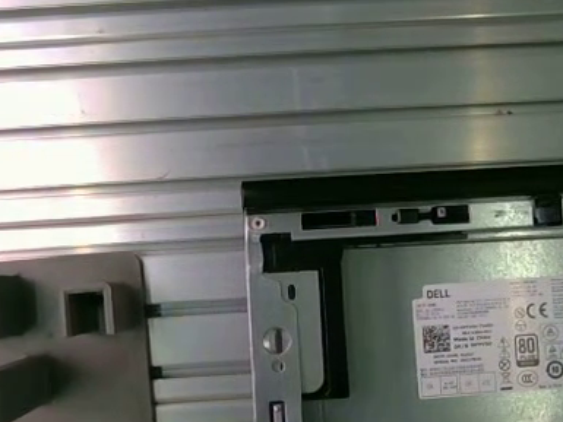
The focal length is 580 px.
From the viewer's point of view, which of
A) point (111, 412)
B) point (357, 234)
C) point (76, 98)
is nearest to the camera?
point (357, 234)

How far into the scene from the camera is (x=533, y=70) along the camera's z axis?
0.40 metres

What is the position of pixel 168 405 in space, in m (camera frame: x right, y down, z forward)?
(-0.072, 0.124, 0.359)

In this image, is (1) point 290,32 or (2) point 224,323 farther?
(1) point 290,32

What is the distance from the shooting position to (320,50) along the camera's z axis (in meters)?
0.39

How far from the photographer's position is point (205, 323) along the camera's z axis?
0.37 m

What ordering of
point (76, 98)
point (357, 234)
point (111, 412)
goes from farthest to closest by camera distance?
point (76, 98)
point (111, 412)
point (357, 234)

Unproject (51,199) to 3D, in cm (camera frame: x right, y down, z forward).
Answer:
(-14.9, -0.8, 37.2)

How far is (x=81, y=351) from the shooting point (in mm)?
356

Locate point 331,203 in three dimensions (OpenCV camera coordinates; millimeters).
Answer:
(18, -2, 209)

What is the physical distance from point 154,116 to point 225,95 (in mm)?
49

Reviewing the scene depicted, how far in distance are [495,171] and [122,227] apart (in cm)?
24.3

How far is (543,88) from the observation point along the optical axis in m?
0.40

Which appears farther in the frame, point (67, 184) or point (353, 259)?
point (67, 184)

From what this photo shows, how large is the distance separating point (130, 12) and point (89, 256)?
6.42 inches

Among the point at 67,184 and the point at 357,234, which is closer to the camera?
the point at 357,234

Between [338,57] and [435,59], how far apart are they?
6.4 centimetres

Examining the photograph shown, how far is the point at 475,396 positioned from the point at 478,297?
37 millimetres

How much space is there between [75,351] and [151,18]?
22.2cm

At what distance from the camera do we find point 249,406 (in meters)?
0.36

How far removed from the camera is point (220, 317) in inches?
14.46

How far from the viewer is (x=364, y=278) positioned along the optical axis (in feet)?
0.71

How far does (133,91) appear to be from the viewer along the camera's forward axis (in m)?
0.38
